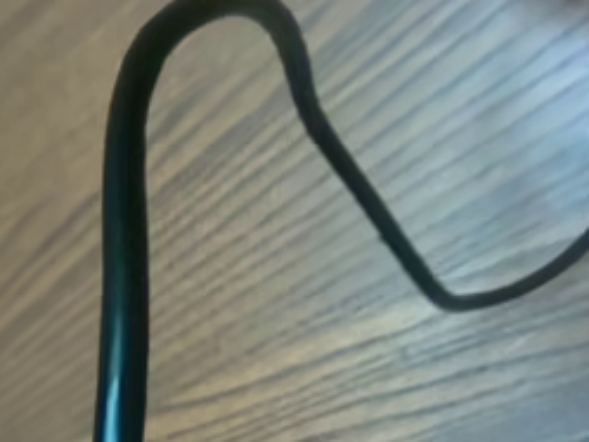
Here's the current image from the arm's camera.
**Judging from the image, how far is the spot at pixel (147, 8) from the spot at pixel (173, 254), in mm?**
114 millimetres

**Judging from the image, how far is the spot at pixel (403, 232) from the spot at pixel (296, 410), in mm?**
88 millimetres

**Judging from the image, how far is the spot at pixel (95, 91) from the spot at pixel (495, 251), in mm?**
194 millimetres

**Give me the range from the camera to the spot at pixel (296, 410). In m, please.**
0.335 metres

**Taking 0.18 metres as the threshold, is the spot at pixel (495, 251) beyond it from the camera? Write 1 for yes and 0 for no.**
1

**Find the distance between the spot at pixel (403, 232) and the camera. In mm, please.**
318 millimetres

